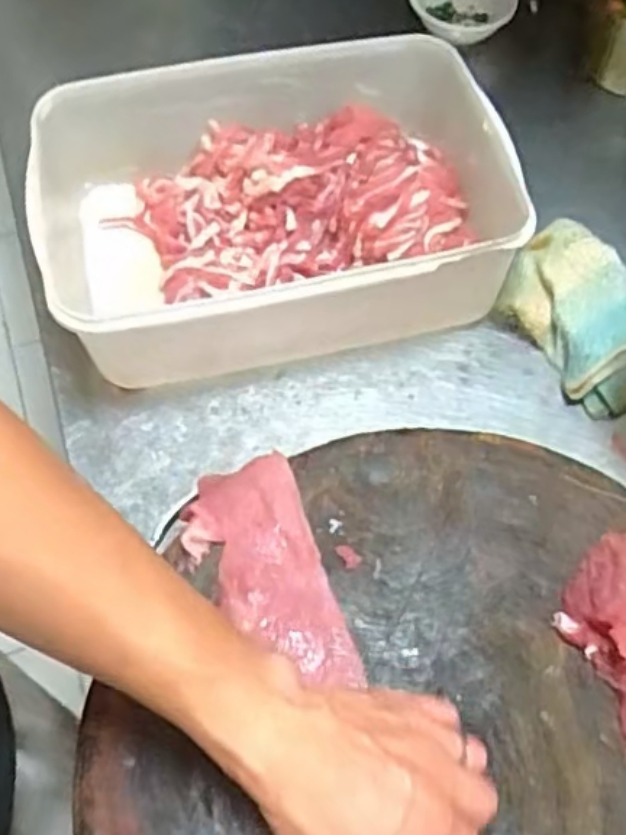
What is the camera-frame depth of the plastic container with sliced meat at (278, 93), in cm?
71.0
